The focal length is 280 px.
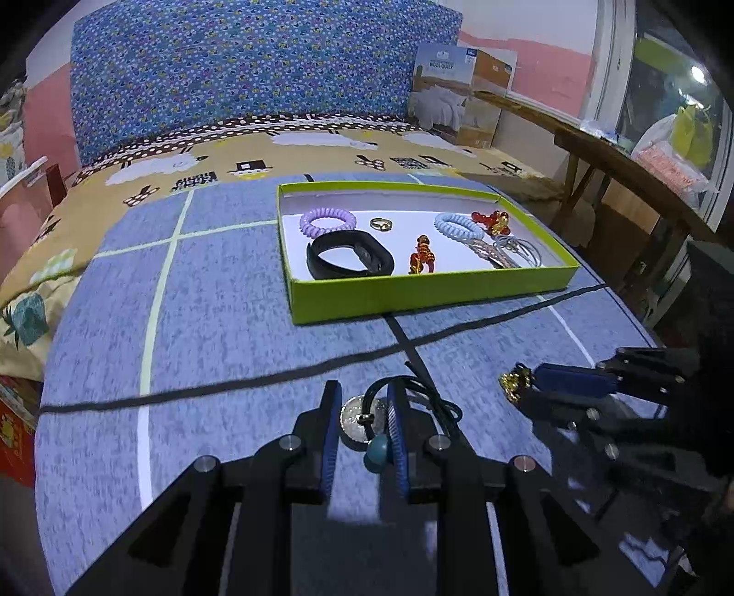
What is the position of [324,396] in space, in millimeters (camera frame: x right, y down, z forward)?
(-15, 32, 106)

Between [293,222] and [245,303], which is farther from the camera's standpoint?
[293,222]

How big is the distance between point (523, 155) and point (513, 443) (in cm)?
147.1

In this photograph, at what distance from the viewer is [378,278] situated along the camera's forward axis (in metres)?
0.16

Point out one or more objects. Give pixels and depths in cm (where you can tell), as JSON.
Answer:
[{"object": "green tray", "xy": [413, 289], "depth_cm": 17.3}, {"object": "black cord necklace", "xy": [365, 415]}, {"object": "cardboard box", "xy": [459, 92], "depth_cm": 90.8}, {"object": "wooden bench", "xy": [620, 161]}]

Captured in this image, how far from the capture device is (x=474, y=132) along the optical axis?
106.2 cm

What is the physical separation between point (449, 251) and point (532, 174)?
108.8 centimetres

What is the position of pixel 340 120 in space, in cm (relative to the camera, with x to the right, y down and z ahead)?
(-10.2, -88.7, 106.0)

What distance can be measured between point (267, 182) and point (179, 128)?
105.8 centimetres

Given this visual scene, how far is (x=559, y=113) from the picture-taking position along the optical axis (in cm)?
81.3

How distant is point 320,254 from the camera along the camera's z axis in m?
0.21

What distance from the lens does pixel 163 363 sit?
13.3 cm

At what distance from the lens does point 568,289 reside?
0.25 m

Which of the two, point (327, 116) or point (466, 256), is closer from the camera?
point (466, 256)

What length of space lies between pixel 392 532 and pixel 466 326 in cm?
13.7

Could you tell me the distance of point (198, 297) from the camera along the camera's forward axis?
6.80 inches

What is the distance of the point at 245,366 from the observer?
5.65 inches

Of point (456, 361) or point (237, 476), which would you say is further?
point (456, 361)
